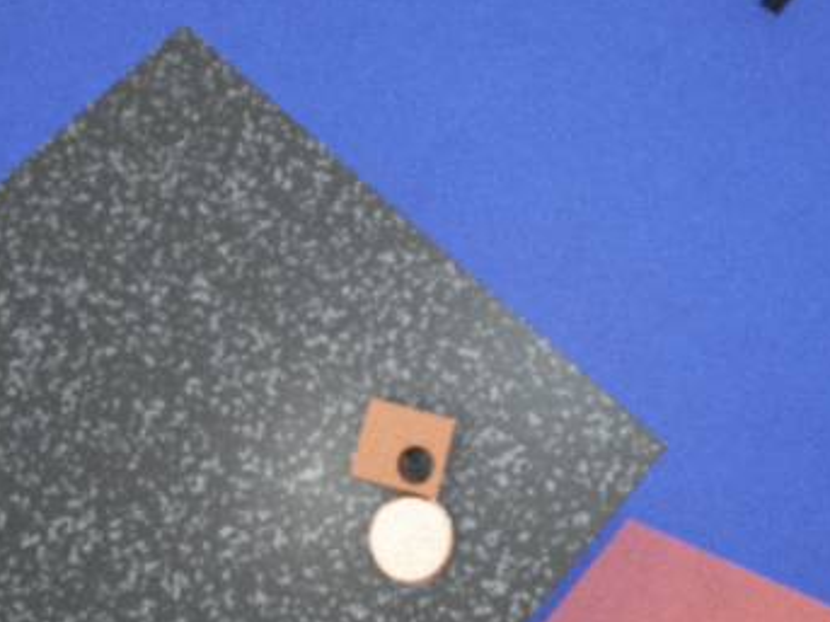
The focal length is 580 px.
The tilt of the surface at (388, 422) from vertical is 90 deg.
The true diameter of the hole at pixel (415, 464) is 3.9 cm.
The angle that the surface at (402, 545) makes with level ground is 0 deg.
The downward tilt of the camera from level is 78 deg.
